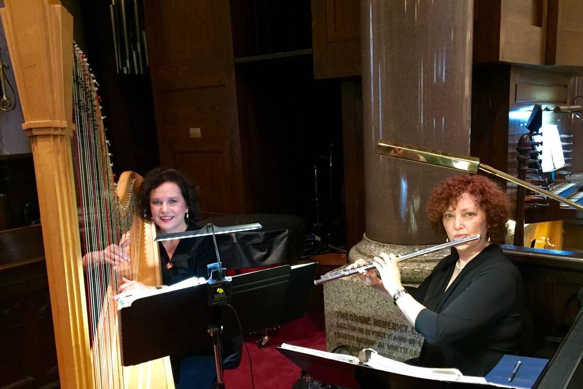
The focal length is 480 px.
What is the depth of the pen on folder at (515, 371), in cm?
157.3
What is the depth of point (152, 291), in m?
1.531
